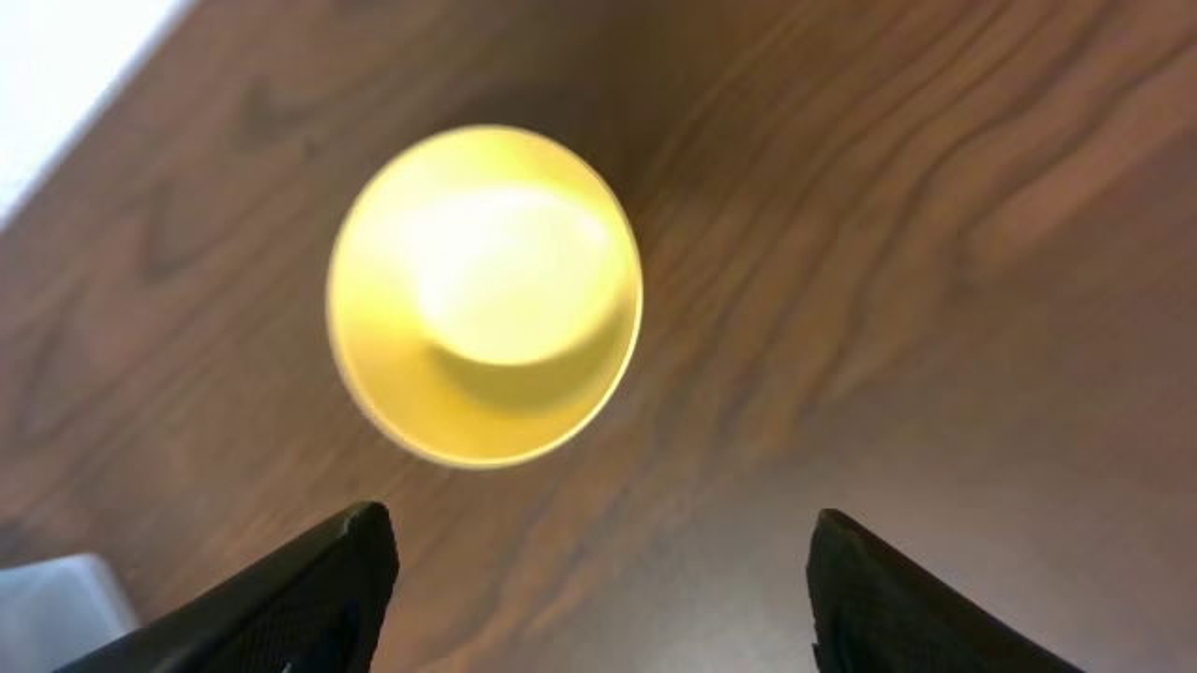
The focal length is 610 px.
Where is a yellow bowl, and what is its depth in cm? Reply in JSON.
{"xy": [489, 286], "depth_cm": 25.5}
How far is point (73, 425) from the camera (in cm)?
32.2
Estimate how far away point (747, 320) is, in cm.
23.0
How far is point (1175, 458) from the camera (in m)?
0.193
